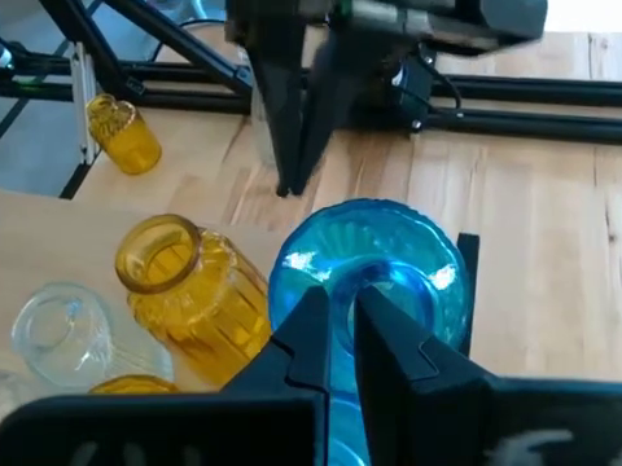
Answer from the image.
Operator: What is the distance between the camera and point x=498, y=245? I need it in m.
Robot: 0.416 m
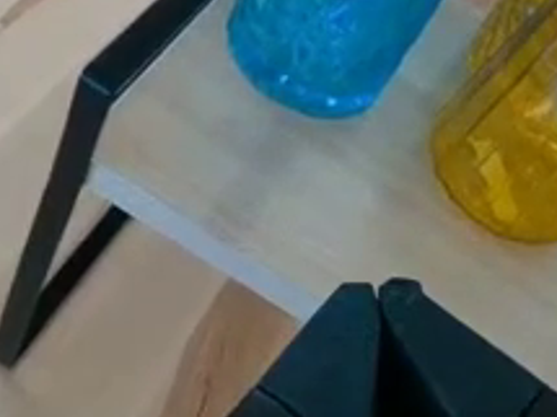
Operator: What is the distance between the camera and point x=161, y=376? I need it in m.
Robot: 0.384 m
